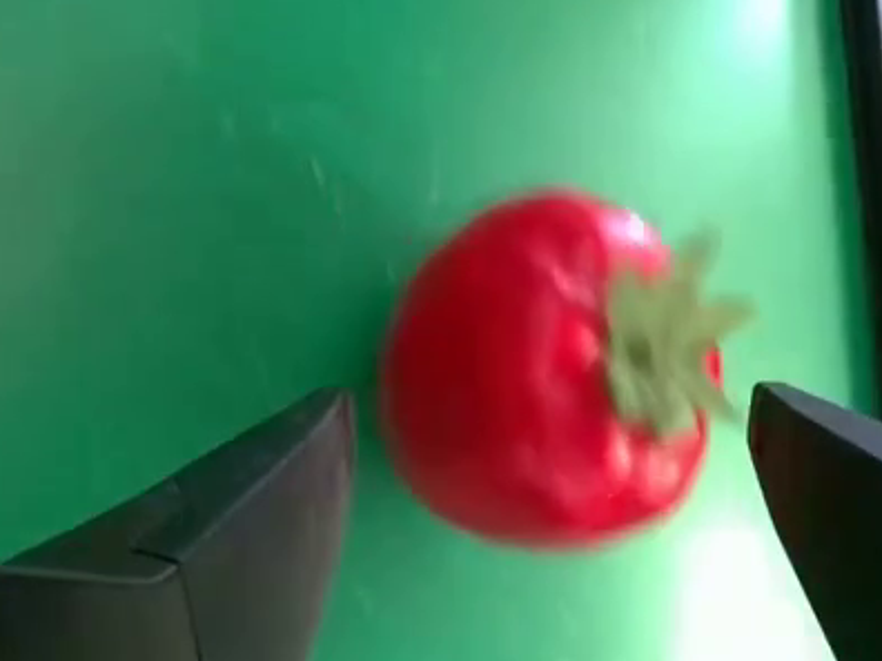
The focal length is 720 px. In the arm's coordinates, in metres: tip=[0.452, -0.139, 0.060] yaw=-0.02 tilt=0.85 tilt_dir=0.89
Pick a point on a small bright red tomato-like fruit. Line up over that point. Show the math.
Small bright red tomato-like fruit: pixel (540, 366)
Going straight down, the gripper lands at: (528, 415)
Error right in the picture: about 0.001 m
Error up in the picture: about 0.008 m
Picture right, in the arm's axes = (cos(yaw), sin(yaw)) = (cos(-0.02), sin(-0.02)) = (1.000, -0.020)
Picture up, in the arm's axes = (-sin(yaw), cos(yaw)) = (0.020, 1.000)
Move = error right * picture right + error up * picture up = 0.001 * (1.000, -0.020) + 0.008 * (0.020, 1.000) = (0.001, 0.008) m
Goal = tip + move = (0.452, -0.139) + (0.001, 0.008) = (0.453, -0.131) m
Length of the move = sqrt(0.001^2 + 0.008^2) = 0.008 m
Lined up before the move (within 0.02 m)? 0.008 < 0.02, so yes
